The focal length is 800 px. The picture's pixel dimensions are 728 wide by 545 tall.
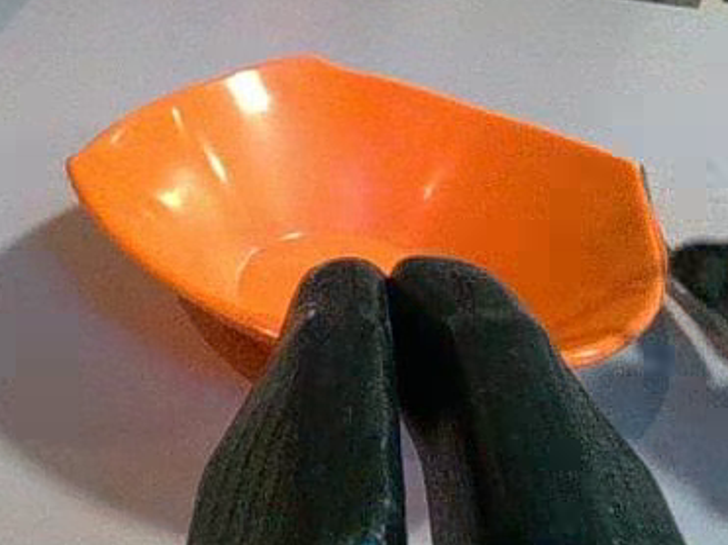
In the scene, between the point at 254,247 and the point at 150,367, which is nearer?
the point at 150,367

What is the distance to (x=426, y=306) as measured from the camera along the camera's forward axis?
0.084m

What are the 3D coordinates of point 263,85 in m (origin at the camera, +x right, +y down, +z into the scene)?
(-0.039, -0.074, 0.311)

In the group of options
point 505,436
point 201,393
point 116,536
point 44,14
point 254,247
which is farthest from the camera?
point 44,14

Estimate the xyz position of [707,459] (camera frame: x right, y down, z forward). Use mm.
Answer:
(107, 58, 258)

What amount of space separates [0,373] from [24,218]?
0.084 metres

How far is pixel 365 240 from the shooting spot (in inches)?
12.46

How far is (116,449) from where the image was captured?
0.713ft

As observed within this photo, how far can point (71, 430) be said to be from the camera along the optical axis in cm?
22.0

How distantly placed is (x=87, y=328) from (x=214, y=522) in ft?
0.661

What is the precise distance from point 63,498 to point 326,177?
16.2 cm

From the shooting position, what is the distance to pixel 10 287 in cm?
26.3

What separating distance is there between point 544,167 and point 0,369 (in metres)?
0.204

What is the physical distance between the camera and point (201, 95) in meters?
0.292

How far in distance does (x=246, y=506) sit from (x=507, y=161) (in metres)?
0.269

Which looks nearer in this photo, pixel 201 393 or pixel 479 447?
pixel 479 447

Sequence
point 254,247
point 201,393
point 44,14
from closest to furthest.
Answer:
point 201,393 < point 254,247 < point 44,14

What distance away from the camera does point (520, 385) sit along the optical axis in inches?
2.76

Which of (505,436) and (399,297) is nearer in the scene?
(505,436)

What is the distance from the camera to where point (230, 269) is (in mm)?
279

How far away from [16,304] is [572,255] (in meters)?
0.188

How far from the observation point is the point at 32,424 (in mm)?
219

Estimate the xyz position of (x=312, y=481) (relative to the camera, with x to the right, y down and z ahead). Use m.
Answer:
(-0.004, 0.016, 0.062)
